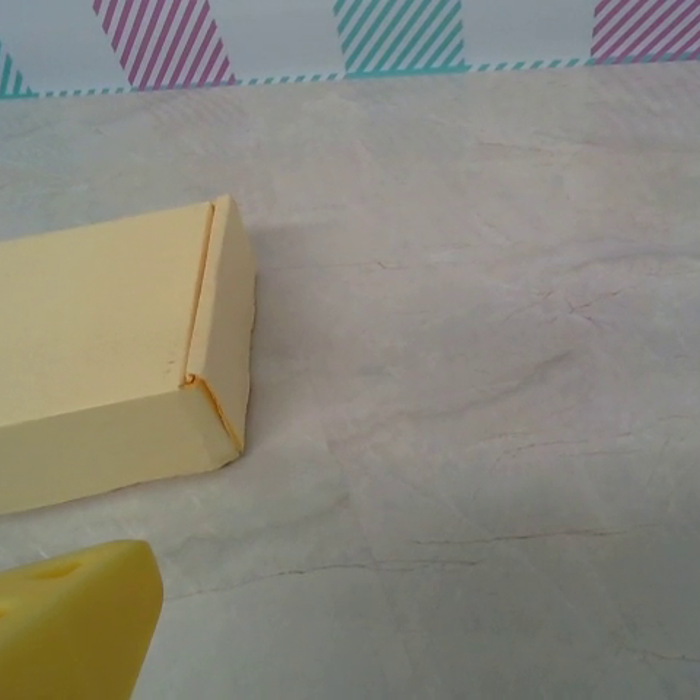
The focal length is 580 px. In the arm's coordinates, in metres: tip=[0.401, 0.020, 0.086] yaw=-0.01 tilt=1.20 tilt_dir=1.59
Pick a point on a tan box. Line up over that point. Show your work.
Tan box: pixel (113, 327)
Where the gripper would land: (467, 682)
Error right in the picture ~ -0.110 m
Error up in the picture ~ 0.096 m
Picture right, in the arm's axes = (cos(yaw), sin(yaw)) = (cos(-0.01), sin(-0.01)) = (1.000, -0.010)
Picture up, in the arm's axes = (-sin(yaw), cos(yaw)) = (0.010, 1.000)
Move = error right * picture right + error up * picture up = -0.110 * (1.000, -0.010) + 0.096 * (0.010, 1.000) = (-0.109, 0.097) m
New position = tip + move = (0.401, 0.020) + (-0.109, 0.097) = (0.292, 0.117) m
Distance to move = sqrt((-0.109)**2 + 0.097**2) = 0.146 m
Already lined up (within 0.02 m)? 0.146 >= 0.02, so no
